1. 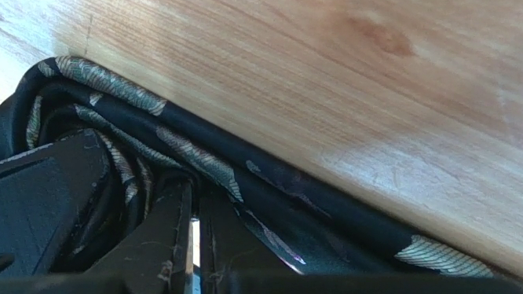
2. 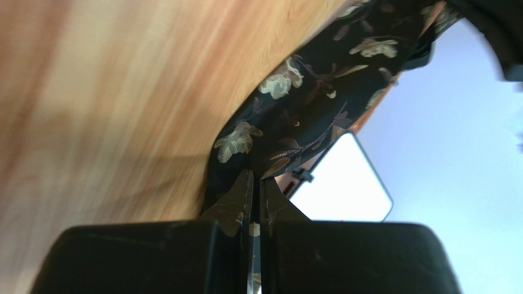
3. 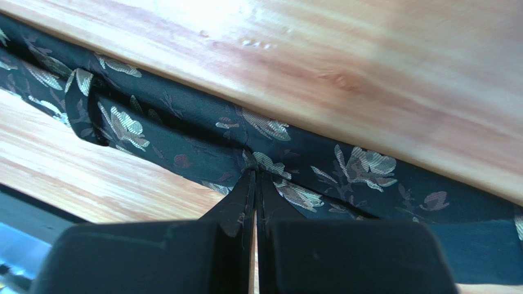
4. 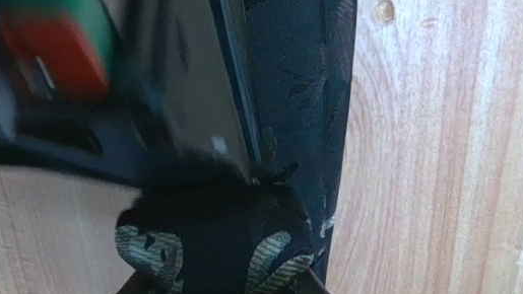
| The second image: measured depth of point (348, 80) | 15 centimetres |
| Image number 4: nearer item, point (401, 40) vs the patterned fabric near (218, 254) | The patterned fabric near (218, 254) |
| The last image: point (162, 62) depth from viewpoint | 6 centimetres |
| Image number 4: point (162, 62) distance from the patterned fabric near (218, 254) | 6 centimetres |
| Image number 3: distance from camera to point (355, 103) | 11 centimetres |
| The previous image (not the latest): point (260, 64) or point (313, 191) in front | Point (260, 64) |
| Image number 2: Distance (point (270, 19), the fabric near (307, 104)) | 5 centimetres |
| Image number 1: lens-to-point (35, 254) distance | 12 centimetres |
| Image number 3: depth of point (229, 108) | 13 centimetres |
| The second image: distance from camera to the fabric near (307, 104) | 15 centimetres |
